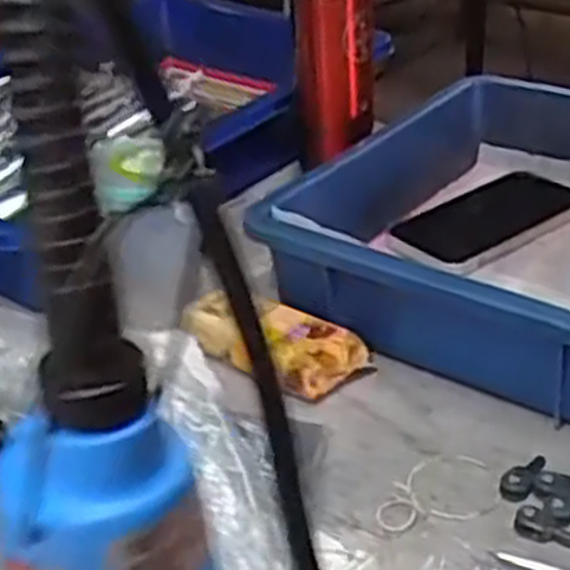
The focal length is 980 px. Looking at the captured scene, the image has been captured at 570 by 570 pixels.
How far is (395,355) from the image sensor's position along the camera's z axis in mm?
574

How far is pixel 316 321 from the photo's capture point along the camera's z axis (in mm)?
576

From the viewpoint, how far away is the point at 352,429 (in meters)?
0.536

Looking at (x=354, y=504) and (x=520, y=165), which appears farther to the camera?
(x=520, y=165)

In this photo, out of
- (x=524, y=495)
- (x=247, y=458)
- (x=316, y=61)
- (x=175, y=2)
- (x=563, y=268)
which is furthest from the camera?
(x=175, y=2)

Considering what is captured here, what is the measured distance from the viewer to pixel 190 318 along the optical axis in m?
0.591

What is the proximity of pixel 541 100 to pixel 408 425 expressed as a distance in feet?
1.038

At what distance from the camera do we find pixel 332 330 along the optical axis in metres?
0.569

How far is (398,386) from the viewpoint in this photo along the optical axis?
0.559m

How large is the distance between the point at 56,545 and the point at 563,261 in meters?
0.544

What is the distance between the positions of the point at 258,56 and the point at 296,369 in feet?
1.625

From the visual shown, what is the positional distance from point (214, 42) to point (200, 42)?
0.014m

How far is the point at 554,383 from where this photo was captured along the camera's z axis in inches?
19.85

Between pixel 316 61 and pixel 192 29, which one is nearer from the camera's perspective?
pixel 316 61

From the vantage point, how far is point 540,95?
2.409 feet

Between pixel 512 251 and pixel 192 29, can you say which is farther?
pixel 192 29

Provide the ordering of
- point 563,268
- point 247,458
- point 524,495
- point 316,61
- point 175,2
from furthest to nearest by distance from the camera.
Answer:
1. point 175,2
2. point 316,61
3. point 563,268
4. point 524,495
5. point 247,458

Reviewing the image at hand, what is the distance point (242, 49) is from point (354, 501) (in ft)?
1.921

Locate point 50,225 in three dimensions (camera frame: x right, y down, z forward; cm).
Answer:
(-3.3, -0.8, 13.9)

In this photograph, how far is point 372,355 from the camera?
22.88 inches

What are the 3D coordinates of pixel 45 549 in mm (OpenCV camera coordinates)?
(-38, 41, 153)

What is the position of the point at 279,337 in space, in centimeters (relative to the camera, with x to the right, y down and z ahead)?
(-0.3, 3.0, 56.4)

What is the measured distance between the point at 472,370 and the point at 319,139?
0.932 ft
